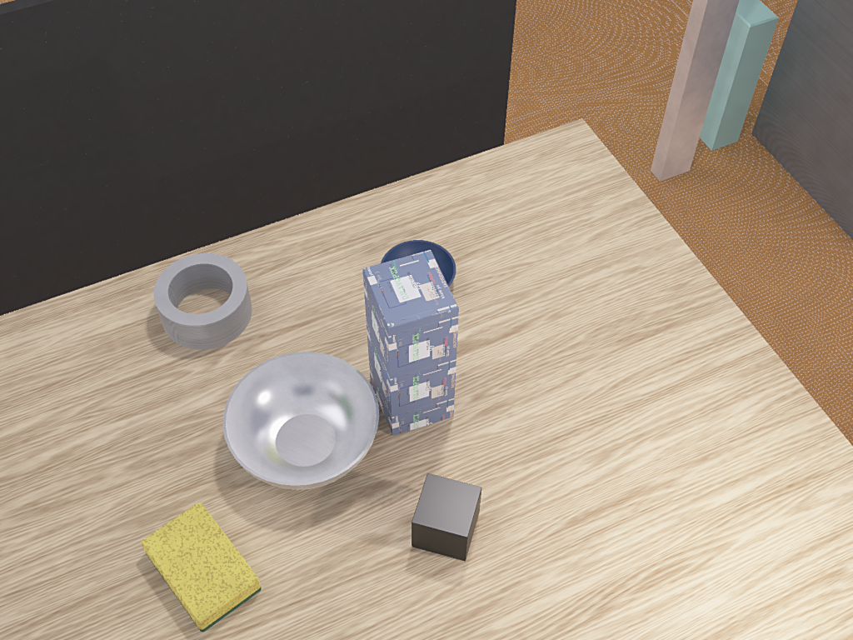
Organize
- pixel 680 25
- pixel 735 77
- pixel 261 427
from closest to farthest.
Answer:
pixel 261 427 < pixel 735 77 < pixel 680 25

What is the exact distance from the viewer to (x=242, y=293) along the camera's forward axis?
1221 millimetres

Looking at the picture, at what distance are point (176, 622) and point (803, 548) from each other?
2.126ft

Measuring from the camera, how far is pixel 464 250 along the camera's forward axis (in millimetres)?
1326

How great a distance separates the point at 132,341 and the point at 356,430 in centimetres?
30.3

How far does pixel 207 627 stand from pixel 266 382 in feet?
0.90

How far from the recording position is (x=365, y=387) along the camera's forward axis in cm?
114.6

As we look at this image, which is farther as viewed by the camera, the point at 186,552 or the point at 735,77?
the point at 735,77

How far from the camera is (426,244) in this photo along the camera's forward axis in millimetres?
1301

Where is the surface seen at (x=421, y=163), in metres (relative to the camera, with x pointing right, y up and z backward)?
(-0.008, 0.262, -1.739)

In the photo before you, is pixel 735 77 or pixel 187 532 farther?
pixel 735 77

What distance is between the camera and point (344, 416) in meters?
1.17

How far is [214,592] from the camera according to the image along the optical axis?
102.3cm

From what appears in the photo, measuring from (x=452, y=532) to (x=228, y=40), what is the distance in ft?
2.43

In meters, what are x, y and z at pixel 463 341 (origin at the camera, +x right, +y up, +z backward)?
(0.044, -0.025, -1.241)

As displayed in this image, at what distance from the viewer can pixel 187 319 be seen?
1.20 m

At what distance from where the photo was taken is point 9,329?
1.25m
